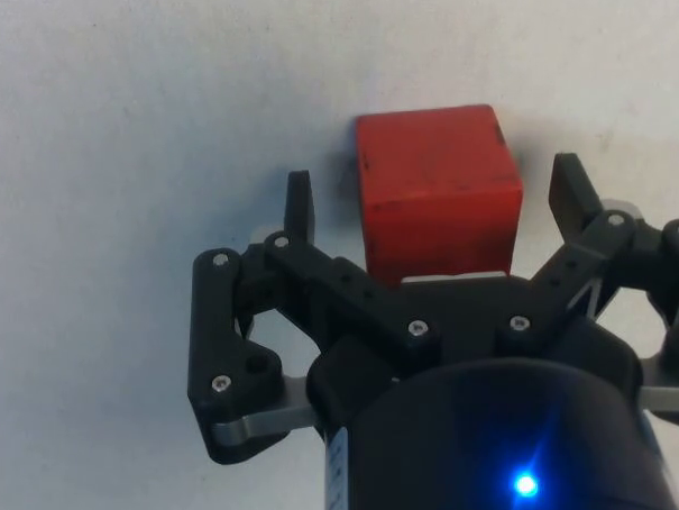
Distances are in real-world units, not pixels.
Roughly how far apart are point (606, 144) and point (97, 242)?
20.8cm

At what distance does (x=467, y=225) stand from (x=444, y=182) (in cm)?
1.6

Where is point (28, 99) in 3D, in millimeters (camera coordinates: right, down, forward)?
(-107, -54, 241)

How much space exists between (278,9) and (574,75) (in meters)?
0.10

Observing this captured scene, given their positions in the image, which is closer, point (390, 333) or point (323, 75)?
point (390, 333)

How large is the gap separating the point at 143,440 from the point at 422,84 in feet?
0.86

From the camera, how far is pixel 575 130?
259 millimetres

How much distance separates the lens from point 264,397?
0.484 feet

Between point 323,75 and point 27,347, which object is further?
point 27,347

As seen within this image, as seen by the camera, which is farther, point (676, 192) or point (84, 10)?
point (676, 192)

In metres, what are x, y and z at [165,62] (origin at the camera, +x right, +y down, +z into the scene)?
(-0.058, -0.065, 0.233)

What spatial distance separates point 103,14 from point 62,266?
4.65 inches

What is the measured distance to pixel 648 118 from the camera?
10.13 inches

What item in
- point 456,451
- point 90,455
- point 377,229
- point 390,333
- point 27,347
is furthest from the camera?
point 90,455

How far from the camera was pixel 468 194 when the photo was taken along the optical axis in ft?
0.70

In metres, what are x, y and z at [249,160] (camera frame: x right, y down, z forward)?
(-0.034, -0.036, 0.261)

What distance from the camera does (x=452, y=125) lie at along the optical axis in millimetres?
240

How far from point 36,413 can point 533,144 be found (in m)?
0.29

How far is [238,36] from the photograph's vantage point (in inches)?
8.97

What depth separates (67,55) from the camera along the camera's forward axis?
0.755 feet

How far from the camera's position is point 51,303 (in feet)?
1.02

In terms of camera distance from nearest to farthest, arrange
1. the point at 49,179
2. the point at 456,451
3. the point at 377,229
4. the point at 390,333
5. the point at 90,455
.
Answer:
the point at 456,451
the point at 390,333
the point at 377,229
the point at 49,179
the point at 90,455

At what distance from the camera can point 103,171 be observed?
0.859ft
